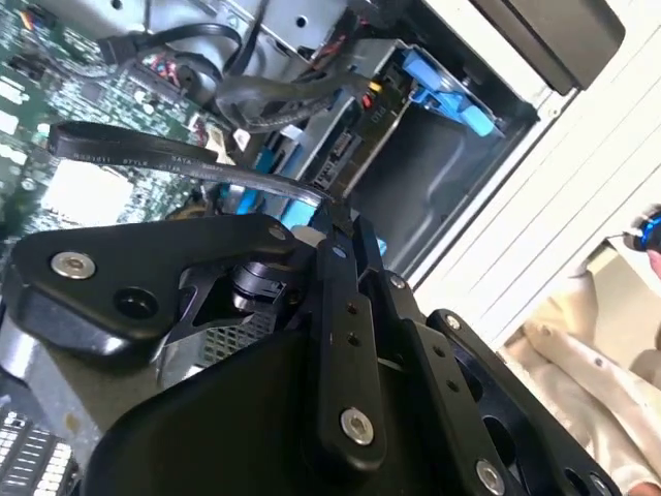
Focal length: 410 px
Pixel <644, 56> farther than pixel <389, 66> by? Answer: I'd say 18.5 cm.
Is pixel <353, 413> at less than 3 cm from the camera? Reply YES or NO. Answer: NO
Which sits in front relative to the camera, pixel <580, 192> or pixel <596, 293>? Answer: Pixel <580, 192> is in front.
